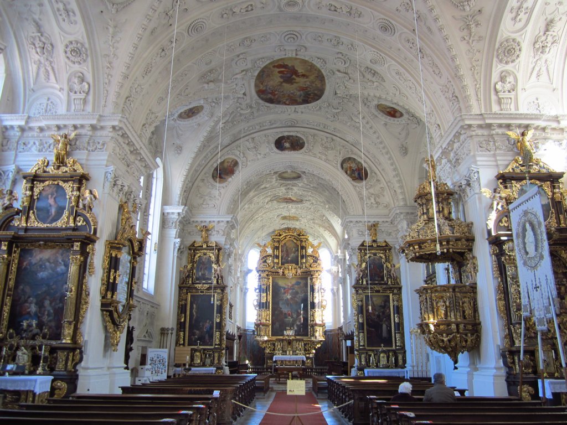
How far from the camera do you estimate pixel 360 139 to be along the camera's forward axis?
722 inches

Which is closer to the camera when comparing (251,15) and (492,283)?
(492,283)

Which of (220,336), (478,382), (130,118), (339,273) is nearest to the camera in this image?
(478,382)

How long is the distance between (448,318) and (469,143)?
4.09 meters

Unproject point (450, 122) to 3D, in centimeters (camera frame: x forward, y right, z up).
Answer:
(1217, 426, 230)

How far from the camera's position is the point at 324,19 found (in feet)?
43.3

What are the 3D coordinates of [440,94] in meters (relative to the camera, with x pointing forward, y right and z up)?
(12.60, 4.13, 3.11)

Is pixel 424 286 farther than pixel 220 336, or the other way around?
pixel 220 336

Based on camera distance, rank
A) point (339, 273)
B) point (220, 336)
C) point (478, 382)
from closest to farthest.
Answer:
point (478, 382) → point (220, 336) → point (339, 273)

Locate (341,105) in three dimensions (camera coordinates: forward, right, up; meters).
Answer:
(17.28, 2.11, 3.85)

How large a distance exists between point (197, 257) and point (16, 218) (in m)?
9.58

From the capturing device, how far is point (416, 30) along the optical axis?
1182cm

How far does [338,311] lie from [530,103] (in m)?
23.2

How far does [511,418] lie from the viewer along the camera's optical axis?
5250mm

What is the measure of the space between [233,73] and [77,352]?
31.1 feet

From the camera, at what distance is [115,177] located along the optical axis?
11258 millimetres

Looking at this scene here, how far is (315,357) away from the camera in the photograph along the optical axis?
3288cm

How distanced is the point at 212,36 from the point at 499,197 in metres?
8.58

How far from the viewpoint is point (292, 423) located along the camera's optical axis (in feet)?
32.3

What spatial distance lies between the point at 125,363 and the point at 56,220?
4679mm

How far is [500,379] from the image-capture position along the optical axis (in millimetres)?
9625

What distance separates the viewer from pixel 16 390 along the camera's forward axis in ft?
27.8

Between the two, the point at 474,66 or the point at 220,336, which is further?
the point at 220,336
